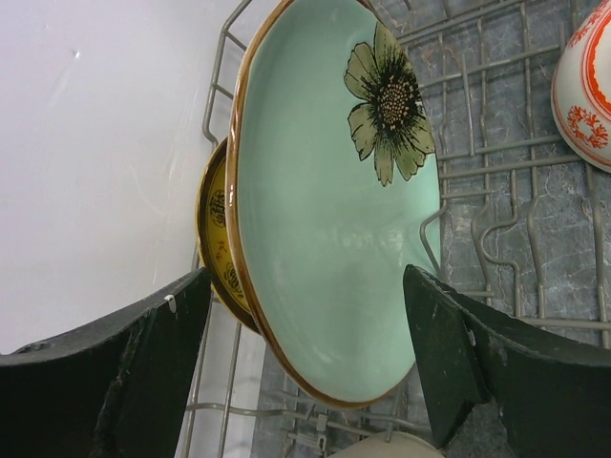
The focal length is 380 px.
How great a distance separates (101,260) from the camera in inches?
10.27

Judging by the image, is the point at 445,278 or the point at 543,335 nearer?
the point at 543,335

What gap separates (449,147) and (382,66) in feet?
0.325

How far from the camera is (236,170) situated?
0.376 feet

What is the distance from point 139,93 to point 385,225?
0.216 metres

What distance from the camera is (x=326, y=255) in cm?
17.2

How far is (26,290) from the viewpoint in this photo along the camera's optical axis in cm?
22.4

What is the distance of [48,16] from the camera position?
243 millimetres

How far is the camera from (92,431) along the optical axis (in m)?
0.070

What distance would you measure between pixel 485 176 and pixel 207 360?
10.11 inches

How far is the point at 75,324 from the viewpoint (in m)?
0.245

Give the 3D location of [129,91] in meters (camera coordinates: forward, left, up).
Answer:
(0.284, 0.139, 0.106)

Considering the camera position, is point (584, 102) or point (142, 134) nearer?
point (584, 102)

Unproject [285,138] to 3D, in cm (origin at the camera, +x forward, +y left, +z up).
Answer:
(15.0, 1.0, 3.7)

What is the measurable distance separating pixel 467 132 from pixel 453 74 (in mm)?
53

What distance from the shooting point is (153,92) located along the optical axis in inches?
11.78

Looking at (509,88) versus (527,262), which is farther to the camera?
(509,88)
